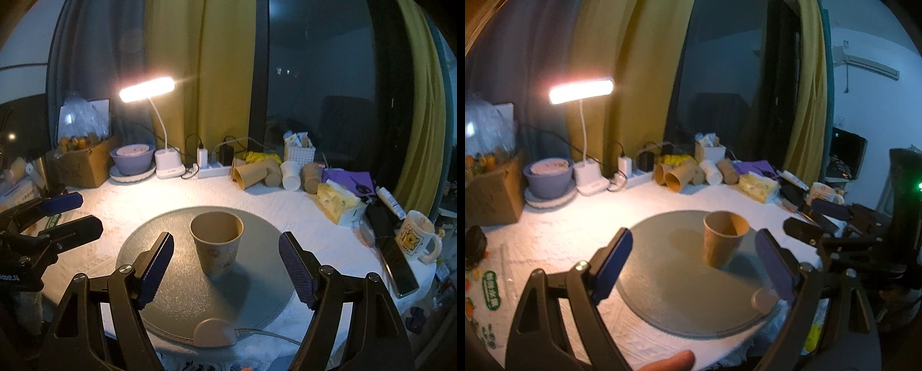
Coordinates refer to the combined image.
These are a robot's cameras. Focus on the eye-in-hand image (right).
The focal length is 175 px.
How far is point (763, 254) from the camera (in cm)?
9.9
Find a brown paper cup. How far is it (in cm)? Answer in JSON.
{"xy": [723, 240], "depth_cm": 24.4}
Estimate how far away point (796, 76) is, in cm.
95.1
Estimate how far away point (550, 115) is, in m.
0.374
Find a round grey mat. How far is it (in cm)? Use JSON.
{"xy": [665, 286], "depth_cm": 23.7}
